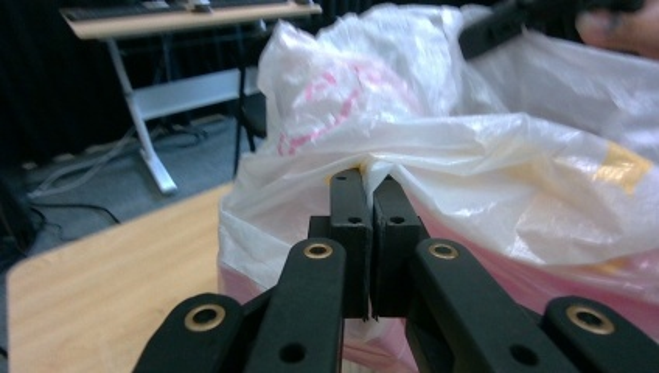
true distance the spot at pixel (364, 310) to the spot at pixel (294, 272) (centimeters) ... 2.9
the spot at pixel (188, 224) distance from viewpoint (centimeters) ... 52.9
range to the spot at pixel (376, 140) (centimeters) ... 13.5
the spot at pixel (316, 255) distance to camera (centimeters) ... 7.0
the spot at pixel (294, 272)-to-spot at pixel (19, 338) depth gap (centimeters) ... 30.8
